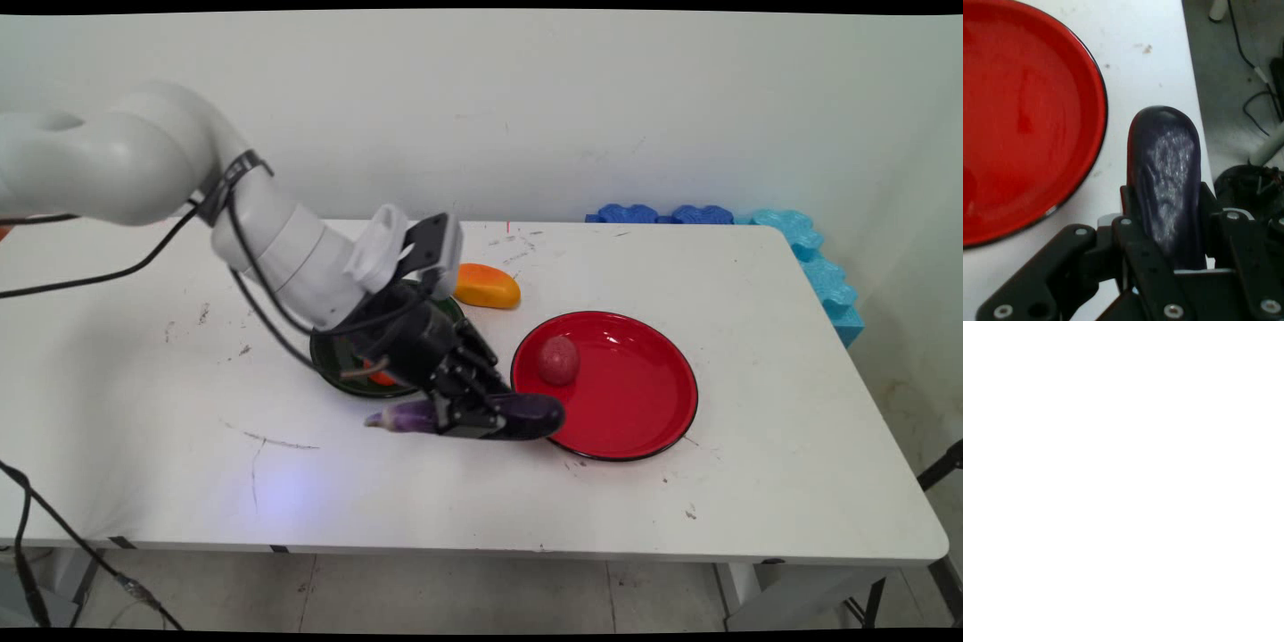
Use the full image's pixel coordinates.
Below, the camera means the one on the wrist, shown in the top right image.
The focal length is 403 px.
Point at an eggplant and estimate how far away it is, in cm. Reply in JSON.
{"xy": [1170, 194], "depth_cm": 17.8}
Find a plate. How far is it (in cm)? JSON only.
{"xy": [1018, 100], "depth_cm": 38.4}
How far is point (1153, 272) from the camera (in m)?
0.111
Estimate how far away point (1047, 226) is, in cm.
34.5
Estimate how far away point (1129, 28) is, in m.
0.425
